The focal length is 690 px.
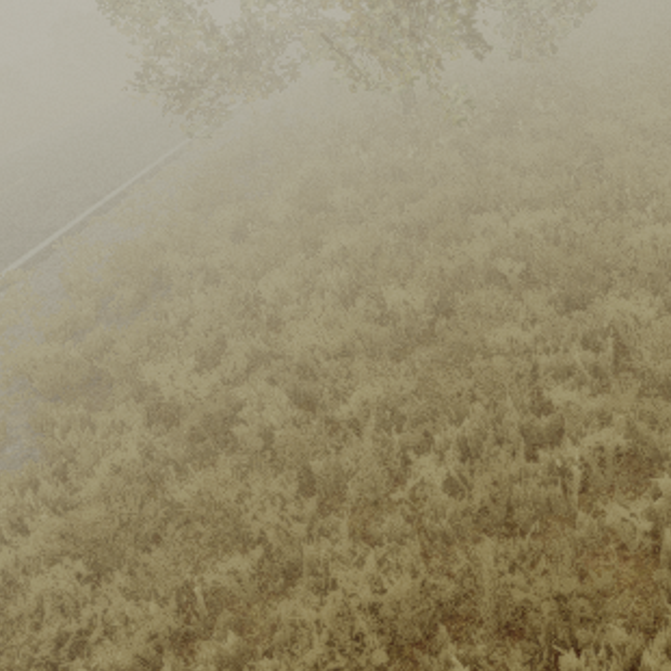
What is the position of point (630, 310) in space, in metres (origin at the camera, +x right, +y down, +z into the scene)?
(2.68, -0.20, 6.02)

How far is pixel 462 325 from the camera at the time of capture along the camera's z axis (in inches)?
273

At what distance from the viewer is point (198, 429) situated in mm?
6973

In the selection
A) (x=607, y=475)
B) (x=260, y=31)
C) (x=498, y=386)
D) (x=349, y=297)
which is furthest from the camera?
(x=260, y=31)

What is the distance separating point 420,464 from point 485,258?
352 cm

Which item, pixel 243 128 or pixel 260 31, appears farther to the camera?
pixel 243 128

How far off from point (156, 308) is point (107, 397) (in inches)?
55.6

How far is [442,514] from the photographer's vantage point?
5.46m

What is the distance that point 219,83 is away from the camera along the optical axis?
13.5 metres

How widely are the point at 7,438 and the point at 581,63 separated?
43.2 feet

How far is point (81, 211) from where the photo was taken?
1491 centimetres

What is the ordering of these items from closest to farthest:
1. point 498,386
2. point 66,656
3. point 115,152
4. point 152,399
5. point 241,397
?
1. point 66,656
2. point 498,386
3. point 241,397
4. point 152,399
5. point 115,152

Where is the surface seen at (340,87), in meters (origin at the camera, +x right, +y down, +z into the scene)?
(0.11, -7.10, 19.32)

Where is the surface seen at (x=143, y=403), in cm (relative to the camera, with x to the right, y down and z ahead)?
(-200, 65, 845)

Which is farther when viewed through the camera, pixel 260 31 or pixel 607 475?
pixel 260 31

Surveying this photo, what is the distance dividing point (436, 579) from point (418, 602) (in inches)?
7.5

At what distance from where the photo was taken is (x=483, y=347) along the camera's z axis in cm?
692

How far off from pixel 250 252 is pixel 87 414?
3.16 metres

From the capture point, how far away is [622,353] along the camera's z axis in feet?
21.1

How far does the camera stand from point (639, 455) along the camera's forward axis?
5228mm

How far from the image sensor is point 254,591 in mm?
5610

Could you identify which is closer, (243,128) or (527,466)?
(527,466)

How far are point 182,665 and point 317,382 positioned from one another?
107 inches
